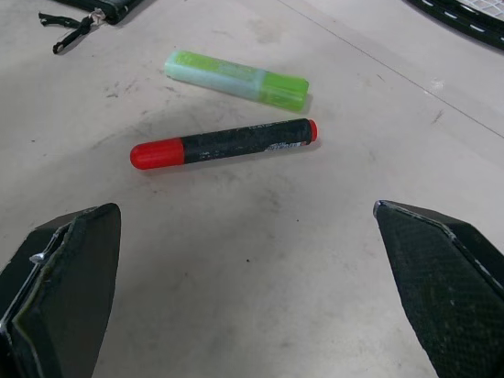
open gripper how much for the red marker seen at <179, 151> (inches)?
It's about 0.6 inches across.

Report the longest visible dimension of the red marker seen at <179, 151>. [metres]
close to 0.119 metres

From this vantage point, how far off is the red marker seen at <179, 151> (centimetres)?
21.7 centimetres, roughly.

